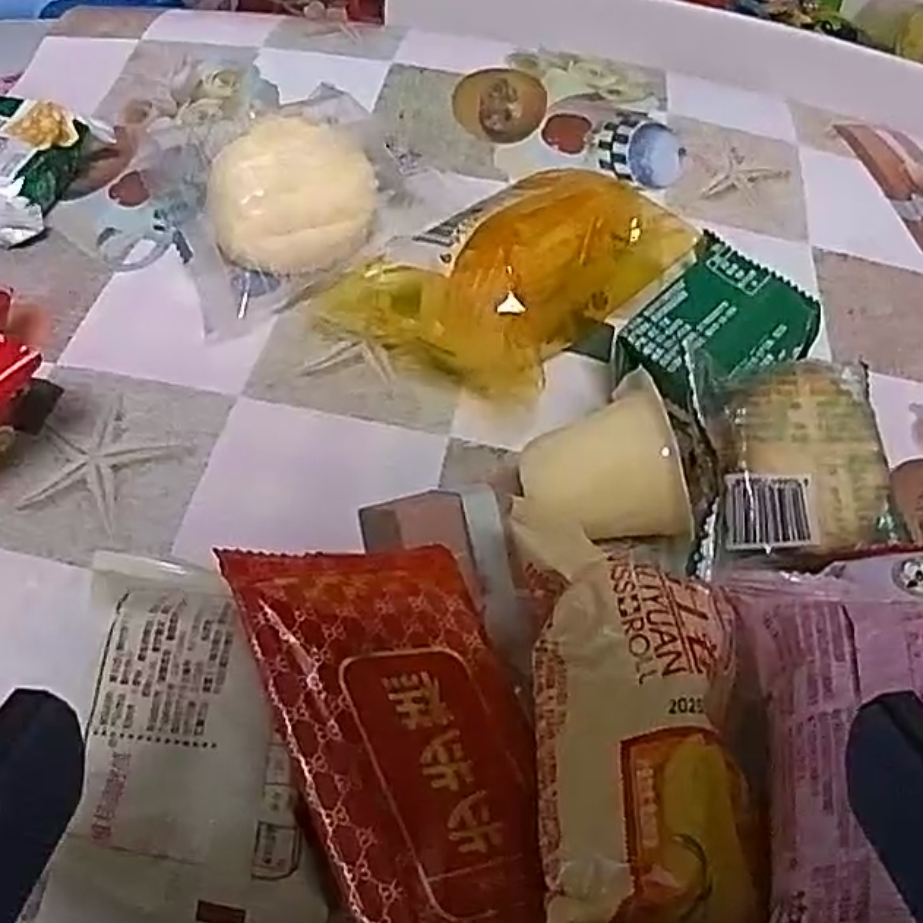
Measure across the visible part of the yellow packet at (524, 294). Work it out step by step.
Physical span ≈ 5.2 cm
Edges: (455, 215), (568, 344)
Span in the image = √((568 − 455)² + (344 − 215)²) = 171 px
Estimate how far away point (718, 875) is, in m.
0.141
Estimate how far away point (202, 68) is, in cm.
37.1
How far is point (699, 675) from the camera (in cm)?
16.4
